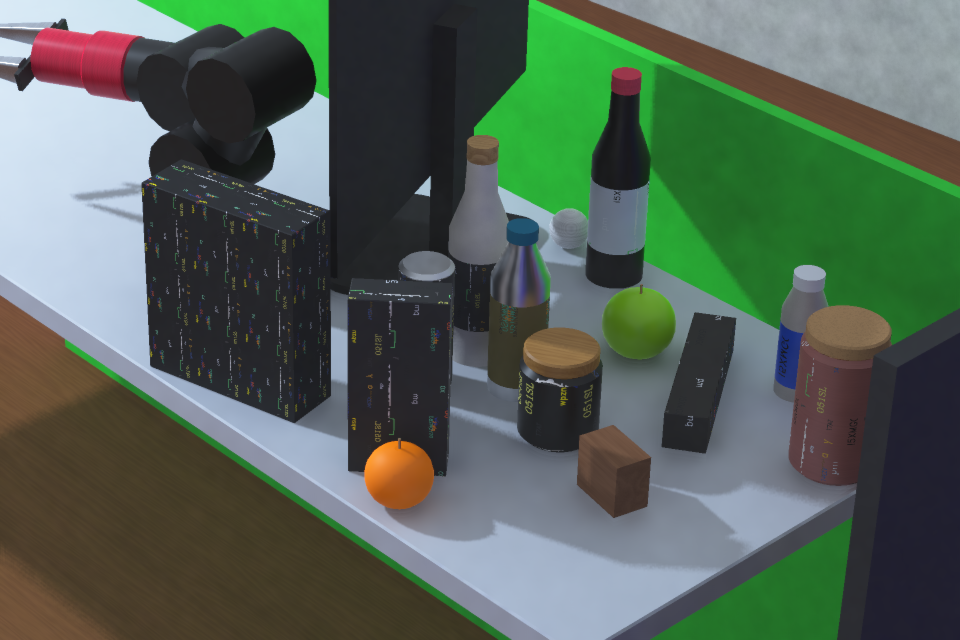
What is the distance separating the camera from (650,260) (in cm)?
283.4

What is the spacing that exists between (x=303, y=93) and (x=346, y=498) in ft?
1.432

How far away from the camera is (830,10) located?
15.593 ft

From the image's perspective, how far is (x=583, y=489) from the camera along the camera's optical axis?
7.310ft

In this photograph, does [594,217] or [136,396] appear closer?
[594,217]

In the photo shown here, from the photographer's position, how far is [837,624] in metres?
2.812

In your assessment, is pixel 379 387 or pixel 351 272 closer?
pixel 379 387

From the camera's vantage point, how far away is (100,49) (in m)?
2.545

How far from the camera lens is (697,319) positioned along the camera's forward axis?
241.8 cm

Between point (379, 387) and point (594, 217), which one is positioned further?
point (594, 217)

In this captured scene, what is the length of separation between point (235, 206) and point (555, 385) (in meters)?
0.335

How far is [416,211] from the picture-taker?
2655mm

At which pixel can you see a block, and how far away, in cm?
[613, 471], 217.3 cm

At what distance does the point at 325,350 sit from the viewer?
2.317m

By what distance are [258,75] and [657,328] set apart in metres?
0.456

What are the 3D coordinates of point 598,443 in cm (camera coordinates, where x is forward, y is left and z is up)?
(219.9, -10.6, -11.1)

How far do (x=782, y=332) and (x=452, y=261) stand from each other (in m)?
0.322

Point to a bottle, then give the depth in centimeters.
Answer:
(619, 190), 248.5 centimeters

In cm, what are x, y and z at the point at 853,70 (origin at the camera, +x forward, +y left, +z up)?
(476.8, -72.5, 48.4)
